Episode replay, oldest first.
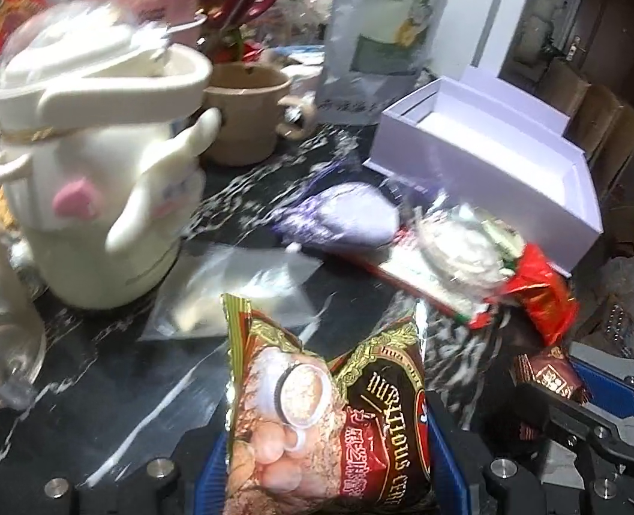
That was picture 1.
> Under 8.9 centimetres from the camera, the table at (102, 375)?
No.
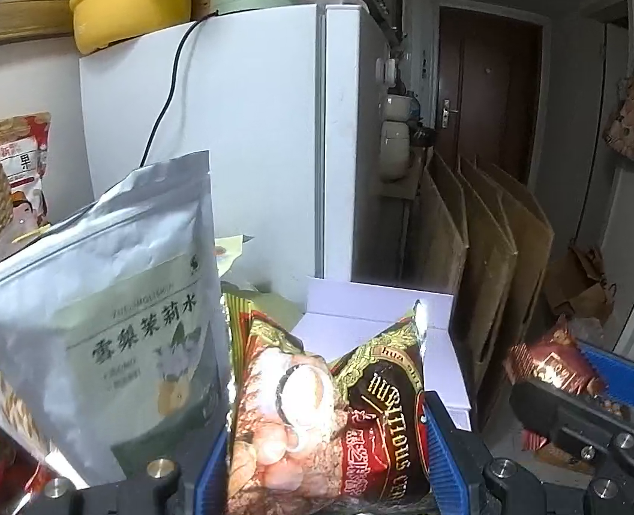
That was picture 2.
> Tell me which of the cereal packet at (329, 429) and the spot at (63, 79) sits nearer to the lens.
cereal packet at (329, 429)
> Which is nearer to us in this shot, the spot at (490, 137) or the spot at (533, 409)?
spot at (533, 409)
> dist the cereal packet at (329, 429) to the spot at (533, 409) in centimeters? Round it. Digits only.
8
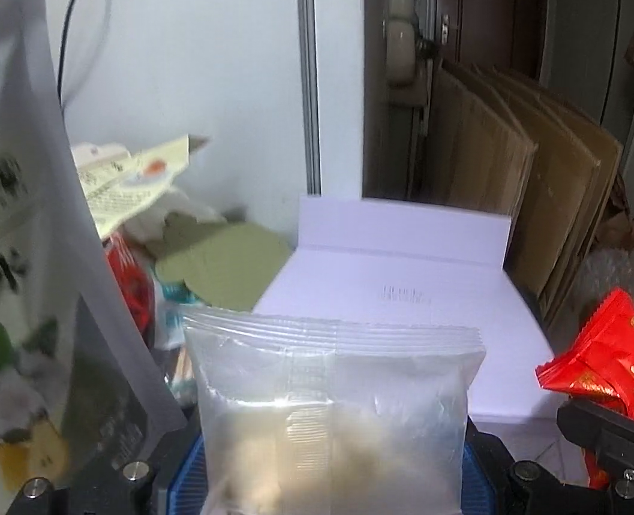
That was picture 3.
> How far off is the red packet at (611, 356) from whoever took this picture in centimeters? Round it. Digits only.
9
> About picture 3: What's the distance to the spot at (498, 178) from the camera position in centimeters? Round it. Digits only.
37
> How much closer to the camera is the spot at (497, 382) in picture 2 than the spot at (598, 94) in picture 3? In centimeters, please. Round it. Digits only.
97
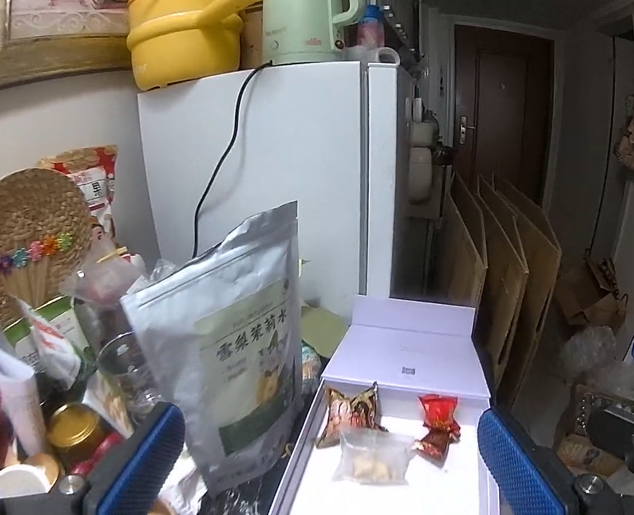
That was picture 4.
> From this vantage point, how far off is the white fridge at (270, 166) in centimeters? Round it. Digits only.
61
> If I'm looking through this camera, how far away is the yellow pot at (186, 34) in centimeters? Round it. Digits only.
53
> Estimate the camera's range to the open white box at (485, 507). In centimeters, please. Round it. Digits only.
29
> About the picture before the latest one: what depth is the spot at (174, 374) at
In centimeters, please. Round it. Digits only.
23
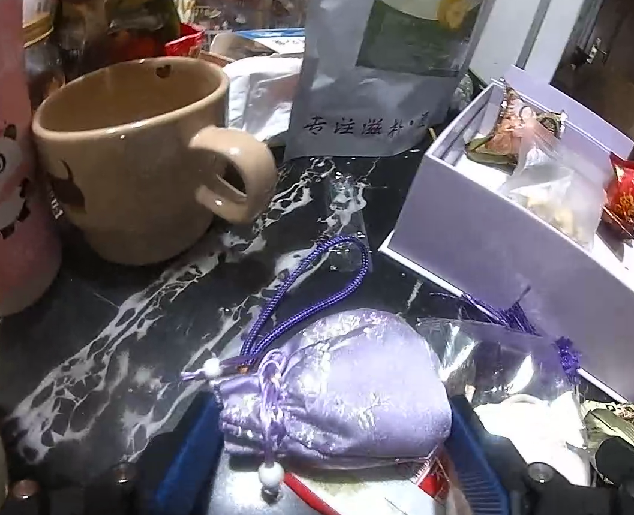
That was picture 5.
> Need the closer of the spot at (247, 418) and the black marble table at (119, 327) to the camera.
spot at (247, 418)
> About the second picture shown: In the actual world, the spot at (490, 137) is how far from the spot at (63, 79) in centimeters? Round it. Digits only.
322
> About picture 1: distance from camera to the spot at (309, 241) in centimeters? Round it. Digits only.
23
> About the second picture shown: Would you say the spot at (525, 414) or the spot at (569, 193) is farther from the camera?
spot at (569, 193)
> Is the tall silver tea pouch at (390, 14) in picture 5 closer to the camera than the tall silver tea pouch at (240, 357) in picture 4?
Yes.
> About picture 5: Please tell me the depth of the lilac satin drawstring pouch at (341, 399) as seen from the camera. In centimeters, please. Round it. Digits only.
9
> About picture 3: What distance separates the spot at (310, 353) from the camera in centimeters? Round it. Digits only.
9
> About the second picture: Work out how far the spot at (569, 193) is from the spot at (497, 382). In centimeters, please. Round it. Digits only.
226
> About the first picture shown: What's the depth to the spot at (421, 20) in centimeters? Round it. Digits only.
35
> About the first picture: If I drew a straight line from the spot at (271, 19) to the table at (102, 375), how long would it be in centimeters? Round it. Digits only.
50
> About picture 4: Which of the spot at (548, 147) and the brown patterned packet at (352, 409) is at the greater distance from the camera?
spot at (548, 147)
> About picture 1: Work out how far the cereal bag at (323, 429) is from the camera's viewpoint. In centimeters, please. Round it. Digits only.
8
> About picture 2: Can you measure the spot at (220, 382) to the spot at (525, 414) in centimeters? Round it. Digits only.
29
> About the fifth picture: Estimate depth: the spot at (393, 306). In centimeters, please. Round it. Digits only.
16
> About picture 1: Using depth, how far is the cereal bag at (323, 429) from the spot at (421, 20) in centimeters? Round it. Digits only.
43
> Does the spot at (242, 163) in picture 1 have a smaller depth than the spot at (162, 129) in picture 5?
No.
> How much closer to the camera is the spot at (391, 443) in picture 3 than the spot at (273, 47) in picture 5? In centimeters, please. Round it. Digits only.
13
